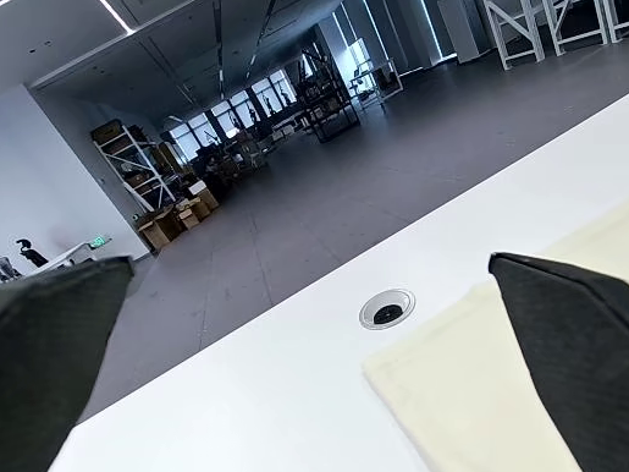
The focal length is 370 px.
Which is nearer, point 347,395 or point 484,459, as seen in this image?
point 484,459

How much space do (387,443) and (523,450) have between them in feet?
0.294

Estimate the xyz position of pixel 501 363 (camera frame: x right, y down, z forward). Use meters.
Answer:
(0.140, 0.096, 0.264)

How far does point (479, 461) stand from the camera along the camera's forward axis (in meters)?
0.212

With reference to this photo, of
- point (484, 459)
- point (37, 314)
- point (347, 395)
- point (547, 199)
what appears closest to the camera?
point (37, 314)

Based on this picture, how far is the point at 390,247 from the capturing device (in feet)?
1.683

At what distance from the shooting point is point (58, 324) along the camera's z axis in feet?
0.232

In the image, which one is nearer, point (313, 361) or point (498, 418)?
point (498, 418)

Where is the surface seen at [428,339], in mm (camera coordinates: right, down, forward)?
(102, 93, 322)

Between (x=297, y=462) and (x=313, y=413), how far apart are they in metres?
0.043

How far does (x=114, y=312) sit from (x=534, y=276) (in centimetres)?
9.6

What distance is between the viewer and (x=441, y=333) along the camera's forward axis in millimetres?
320

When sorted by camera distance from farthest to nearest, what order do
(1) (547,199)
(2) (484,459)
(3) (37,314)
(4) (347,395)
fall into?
(1) (547,199), (4) (347,395), (2) (484,459), (3) (37,314)

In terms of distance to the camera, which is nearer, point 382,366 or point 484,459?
point 484,459

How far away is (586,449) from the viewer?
59 mm

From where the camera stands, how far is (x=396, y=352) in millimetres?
326

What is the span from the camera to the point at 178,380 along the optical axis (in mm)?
474

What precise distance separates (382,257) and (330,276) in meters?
0.081

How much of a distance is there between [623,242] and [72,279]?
39.4 centimetres

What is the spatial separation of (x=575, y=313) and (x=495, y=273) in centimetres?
3.0

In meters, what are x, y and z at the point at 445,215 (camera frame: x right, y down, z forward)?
(0.185, -0.029, 0.515)

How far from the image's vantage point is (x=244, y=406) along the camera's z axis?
1.207 ft

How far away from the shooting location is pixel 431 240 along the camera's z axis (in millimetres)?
474
